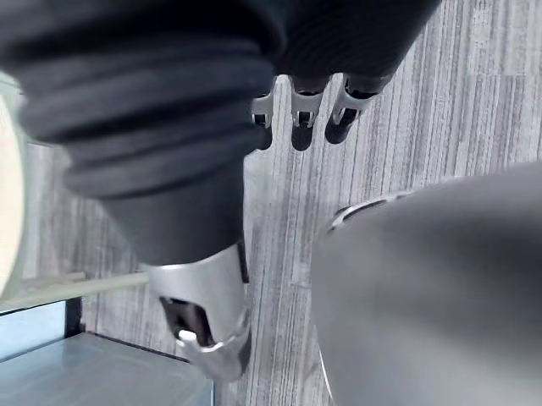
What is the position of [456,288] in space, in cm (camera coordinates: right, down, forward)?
(6.1, 2.4, 8.0)

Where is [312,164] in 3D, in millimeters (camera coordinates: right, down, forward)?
(120, -117, 627)

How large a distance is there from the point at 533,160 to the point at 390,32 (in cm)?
63.2

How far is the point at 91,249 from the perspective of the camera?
852 mm

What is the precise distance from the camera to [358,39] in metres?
0.07

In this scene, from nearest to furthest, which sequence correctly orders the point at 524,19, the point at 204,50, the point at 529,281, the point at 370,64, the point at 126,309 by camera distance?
the point at 204,50 → the point at 529,281 → the point at 370,64 → the point at 524,19 → the point at 126,309

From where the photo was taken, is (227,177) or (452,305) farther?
(452,305)

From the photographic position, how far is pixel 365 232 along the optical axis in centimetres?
12.0

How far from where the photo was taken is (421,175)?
0.54 metres

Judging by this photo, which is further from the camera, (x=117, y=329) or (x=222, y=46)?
(x=117, y=329)

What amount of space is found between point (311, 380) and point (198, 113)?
715 mm

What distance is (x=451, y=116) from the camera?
528 millimetres

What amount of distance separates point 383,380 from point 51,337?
1013 mm

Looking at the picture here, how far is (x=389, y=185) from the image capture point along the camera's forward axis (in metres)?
0.57

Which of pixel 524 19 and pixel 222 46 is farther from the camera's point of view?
pixel 524 19

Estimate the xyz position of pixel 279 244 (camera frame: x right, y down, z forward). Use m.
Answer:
(0.043, 0.081, 0.650)

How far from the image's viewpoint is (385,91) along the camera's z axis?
0.57m

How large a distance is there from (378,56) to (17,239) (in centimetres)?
44.9

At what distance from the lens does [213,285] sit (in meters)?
0.07

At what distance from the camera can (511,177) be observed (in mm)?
84

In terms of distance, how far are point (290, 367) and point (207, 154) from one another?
0.70 metres

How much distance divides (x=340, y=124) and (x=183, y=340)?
160mm

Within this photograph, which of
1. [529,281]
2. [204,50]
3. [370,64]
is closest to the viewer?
[204,50]
